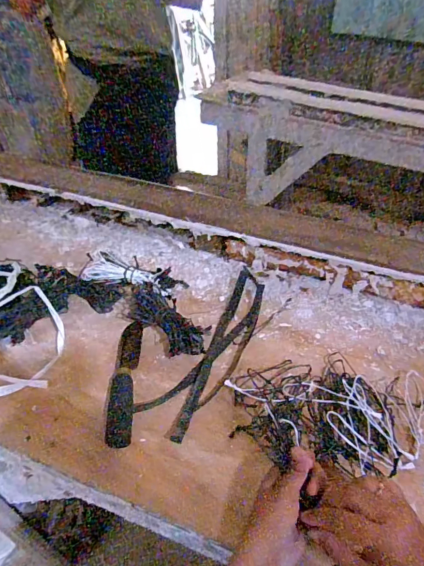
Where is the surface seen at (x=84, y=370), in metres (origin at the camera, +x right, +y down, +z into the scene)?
(-0.168, 0.121, 0.504)

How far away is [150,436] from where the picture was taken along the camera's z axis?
0.42 m

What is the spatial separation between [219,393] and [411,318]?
0.35 metres

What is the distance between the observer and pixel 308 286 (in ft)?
2.12

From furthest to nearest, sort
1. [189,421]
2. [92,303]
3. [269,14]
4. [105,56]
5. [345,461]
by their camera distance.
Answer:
[269,14]
[105,56]
[92,303]
[189,421]
[345,461]

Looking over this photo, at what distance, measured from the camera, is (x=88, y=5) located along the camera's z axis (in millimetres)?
1195

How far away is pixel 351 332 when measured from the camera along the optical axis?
1.838 feet

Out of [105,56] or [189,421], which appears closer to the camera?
[189,421]

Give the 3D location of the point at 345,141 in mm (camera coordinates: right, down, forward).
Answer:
(476, -481, 1374)

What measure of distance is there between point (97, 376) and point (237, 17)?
86.03 inches

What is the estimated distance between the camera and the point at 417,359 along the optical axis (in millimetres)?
514

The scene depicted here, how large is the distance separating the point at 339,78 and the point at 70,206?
1839 mm

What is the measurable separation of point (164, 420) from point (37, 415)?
15.0 centimetres

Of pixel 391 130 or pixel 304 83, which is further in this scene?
pixel 304 83

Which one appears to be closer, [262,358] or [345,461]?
[345,461]

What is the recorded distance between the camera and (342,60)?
2082 mm

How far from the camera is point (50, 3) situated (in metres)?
1.16

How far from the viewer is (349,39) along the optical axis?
2.04 meters

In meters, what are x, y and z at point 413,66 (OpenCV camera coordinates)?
(0.997, -1.034, 1.946)

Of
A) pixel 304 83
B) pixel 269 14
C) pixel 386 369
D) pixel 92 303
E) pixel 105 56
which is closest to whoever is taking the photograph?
pixel 386 369

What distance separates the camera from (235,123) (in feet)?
5.00

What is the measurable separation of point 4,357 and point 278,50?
2016mm

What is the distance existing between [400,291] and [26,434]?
574 mm
